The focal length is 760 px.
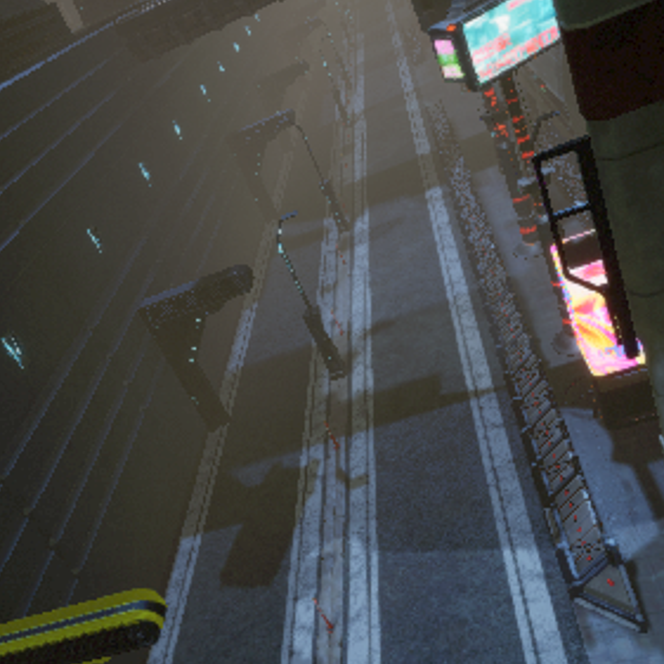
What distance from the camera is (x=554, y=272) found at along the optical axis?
20062mm

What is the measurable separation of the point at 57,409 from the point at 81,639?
6.67 m

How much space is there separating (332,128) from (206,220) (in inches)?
894

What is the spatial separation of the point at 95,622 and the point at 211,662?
19.2 feet

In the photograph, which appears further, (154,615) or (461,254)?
(461,254)

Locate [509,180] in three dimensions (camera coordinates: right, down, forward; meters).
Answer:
(5.81, -4.97, 25.34)

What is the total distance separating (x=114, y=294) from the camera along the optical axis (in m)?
21.6

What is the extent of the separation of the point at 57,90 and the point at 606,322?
687 inches

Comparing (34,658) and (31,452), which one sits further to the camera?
(31,452)

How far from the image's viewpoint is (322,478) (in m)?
20.5

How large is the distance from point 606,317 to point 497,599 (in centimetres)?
975

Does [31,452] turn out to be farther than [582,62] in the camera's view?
Yes

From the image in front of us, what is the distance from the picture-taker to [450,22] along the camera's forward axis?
661 inches

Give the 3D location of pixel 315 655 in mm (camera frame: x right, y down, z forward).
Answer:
(-367, 6808, 15680)

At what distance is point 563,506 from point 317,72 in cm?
6169

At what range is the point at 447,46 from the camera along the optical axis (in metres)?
16.8

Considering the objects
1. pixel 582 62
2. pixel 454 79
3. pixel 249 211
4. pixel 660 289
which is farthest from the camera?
pixel 249 211

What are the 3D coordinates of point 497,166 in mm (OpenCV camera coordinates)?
(7326, -7352, 34260)

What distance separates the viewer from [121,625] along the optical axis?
451 inches

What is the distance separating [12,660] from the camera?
12.0 meters

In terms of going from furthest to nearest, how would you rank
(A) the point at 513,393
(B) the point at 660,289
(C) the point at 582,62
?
(A) the point at 513,393 → (B) the point at 660,289 → (C) the point at 582,62

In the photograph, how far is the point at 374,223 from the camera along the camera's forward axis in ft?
113

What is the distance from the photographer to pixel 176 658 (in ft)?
56.0
